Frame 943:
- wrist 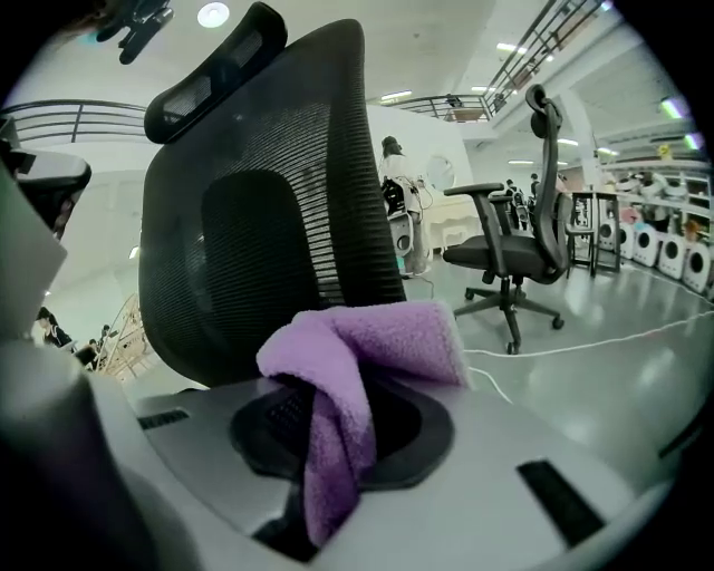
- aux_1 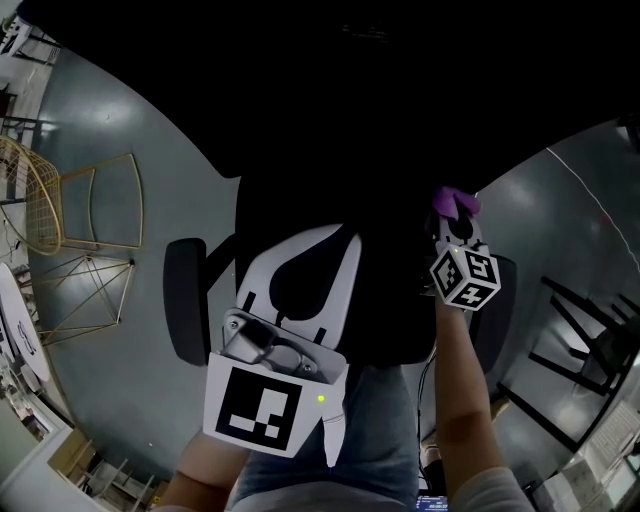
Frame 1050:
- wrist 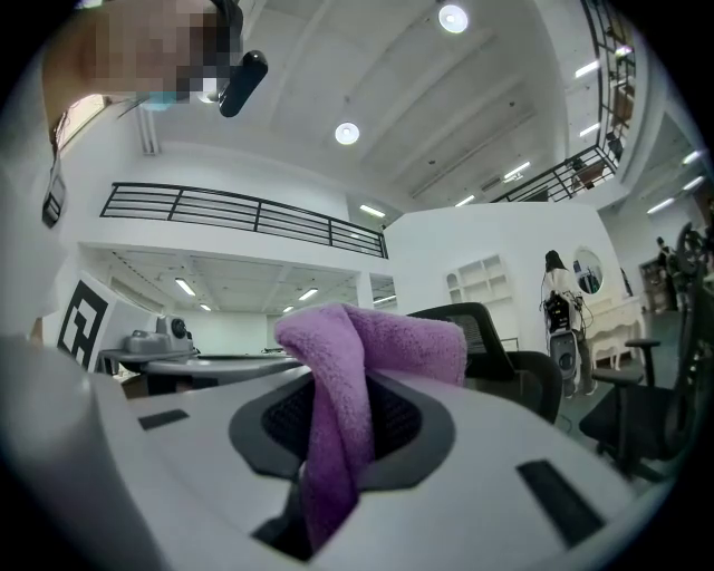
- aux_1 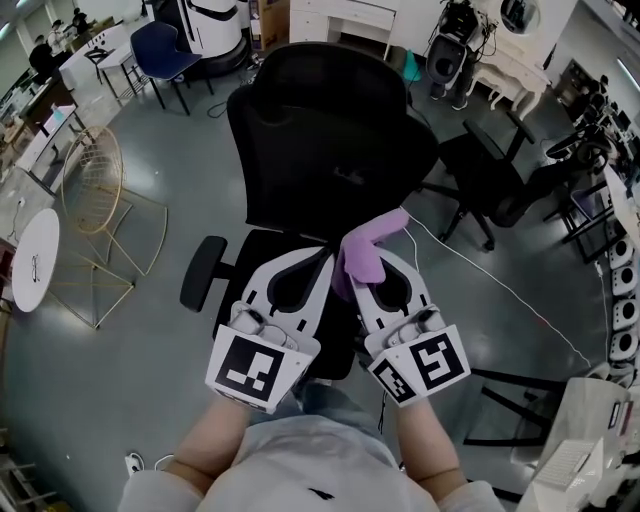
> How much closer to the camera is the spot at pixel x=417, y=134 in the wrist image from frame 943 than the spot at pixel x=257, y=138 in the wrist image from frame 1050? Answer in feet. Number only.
3.4
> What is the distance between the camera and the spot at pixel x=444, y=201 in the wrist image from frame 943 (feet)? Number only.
6.4
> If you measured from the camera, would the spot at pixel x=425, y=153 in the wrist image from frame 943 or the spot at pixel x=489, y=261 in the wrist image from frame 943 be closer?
spot at pixel x=489, y=261 in the wrist image from frame 943
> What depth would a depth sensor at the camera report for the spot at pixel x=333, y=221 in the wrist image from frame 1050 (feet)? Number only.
11.9
